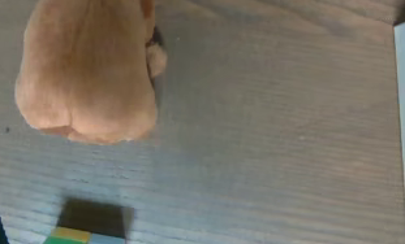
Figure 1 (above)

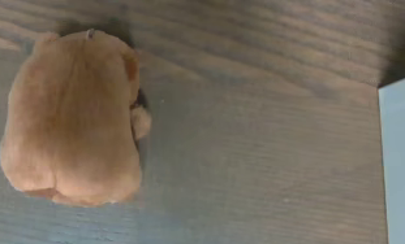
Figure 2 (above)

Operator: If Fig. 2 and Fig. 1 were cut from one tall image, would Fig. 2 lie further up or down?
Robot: up
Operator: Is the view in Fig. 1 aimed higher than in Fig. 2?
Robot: no
